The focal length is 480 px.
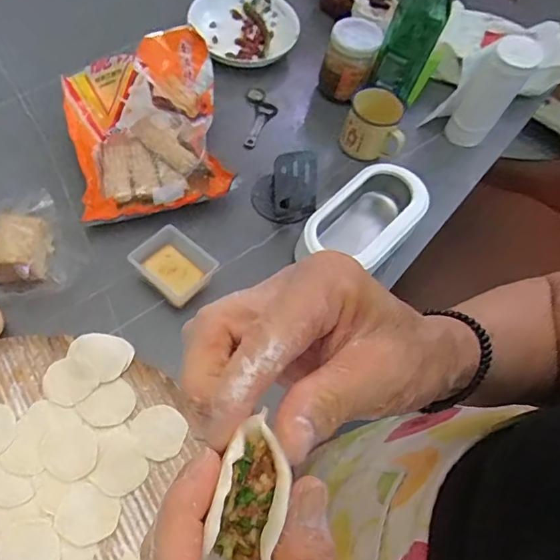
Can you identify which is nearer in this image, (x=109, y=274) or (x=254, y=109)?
(x=109, y=274)

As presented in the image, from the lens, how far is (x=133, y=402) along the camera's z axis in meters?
0.501

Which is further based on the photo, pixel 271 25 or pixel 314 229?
pixel 271 25

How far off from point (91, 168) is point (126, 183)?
5.5 cm

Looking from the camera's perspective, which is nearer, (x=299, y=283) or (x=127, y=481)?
(x=299, y=283)

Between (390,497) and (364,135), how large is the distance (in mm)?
533

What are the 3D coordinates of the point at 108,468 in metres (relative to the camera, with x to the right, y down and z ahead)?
(-0.180, 0.198, 0.459)

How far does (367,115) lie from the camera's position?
29.63 inches

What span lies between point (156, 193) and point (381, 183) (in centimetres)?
29.9

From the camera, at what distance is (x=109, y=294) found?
1.935 feet

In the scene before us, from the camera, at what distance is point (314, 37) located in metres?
0.918

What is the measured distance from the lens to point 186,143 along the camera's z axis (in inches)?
27.11

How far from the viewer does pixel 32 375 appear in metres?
0.497

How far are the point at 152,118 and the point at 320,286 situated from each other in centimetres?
56.5

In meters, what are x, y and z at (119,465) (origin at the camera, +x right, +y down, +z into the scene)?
(-0.169, 0.195, 0.465)

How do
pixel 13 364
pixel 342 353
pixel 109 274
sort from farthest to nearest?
pixel 109 274
pixel 13 364
pixel 342 353

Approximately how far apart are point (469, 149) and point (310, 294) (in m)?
0.753

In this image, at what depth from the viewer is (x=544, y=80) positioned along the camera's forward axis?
90.7cm

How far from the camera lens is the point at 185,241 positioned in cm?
61.2

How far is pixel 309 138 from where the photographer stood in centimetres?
78.8

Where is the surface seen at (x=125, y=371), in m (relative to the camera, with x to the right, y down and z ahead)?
(-0.175, 0.103, 0.518)

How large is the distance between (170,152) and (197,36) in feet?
0.523

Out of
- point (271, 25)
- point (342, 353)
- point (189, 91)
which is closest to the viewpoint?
point (342, 353)
